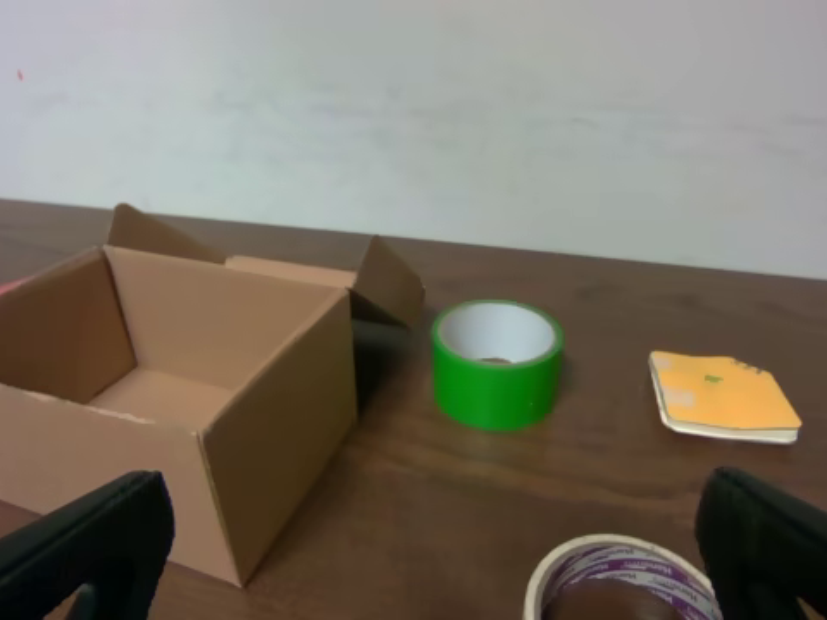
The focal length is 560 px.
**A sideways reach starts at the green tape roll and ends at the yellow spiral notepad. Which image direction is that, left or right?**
right

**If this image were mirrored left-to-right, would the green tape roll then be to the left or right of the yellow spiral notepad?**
right

